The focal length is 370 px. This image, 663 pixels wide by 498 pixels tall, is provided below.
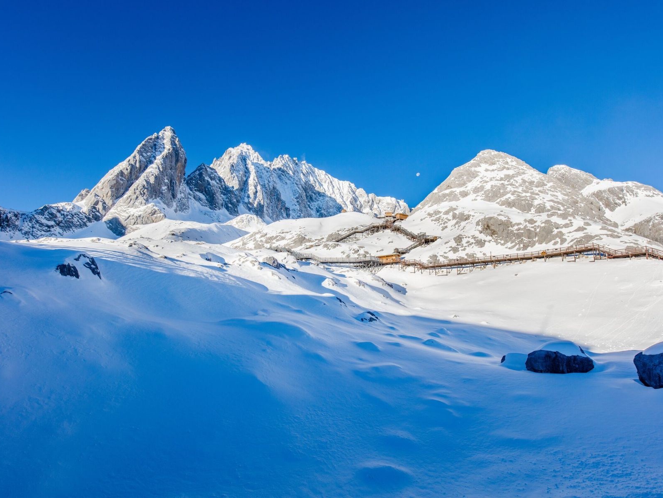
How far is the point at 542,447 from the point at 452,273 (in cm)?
4743

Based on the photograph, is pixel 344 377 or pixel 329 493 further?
pixel 344 377

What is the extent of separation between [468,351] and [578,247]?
40968mm

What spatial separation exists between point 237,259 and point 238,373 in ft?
70.5

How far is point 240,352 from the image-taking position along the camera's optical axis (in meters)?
9.66

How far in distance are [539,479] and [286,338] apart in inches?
302

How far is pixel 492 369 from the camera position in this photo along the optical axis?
1147 cm

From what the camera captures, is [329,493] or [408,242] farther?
[408,242]

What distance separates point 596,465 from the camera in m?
5.39

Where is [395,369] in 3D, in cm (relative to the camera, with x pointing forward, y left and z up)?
(1045, -180, -344)

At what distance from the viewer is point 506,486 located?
5.16 m

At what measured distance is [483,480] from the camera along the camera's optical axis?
5.37 meters

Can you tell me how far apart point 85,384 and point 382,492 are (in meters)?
5.62

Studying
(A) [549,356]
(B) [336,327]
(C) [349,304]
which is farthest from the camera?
(C) [349,304]

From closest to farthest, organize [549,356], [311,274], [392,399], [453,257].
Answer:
[392,399]
[549,356]
[311,274]
[453,257]

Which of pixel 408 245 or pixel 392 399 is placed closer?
pixel 392 399

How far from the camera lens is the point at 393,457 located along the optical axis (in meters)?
6.07

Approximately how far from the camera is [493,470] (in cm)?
560

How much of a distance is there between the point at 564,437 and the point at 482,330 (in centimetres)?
1806

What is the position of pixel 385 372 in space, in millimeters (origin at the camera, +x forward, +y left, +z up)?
(10196, -1501, -3426)

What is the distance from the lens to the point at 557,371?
423 inches

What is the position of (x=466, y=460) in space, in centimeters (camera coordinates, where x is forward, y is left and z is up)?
(597, -217, -342)

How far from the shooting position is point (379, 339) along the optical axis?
15254 millimetres
